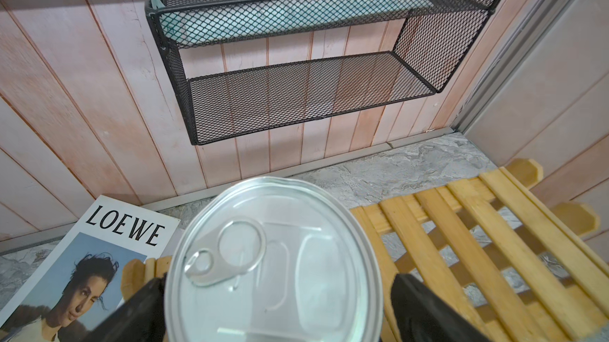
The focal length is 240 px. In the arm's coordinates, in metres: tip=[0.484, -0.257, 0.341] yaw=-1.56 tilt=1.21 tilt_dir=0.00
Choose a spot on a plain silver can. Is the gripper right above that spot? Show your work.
Plain silver can: at (284, 244)
Spot straight below the gripper: (281, 283)
Offset right in the image ≈ 0.000 m
Offset up in the image ≈ 0.010 m
Image right, in the arm's axes = (cos(yaw), sin(yaw)) = (cos(-1.56), sin(-1.56)) = (0.011, -1.000)
Image up, in the arm's axes = (-sin(yaw), cos(yaw)) = (1.000, 0.011)
Move = offset right × image right + offset up × image up = 0.000 × (0.011, -1.000) + 0.010 × (1.000, 0.011) = (0.010, 0.000) m
New position = tip + move = (0.484, -0.257) + (0.010, 0.000) = (0.494, -0.257) m
Distance to move = √(0.010² + 0.000²) = 0.010 m
Lined up (within 0.02 m)? 0.010 < 0.02, so yes
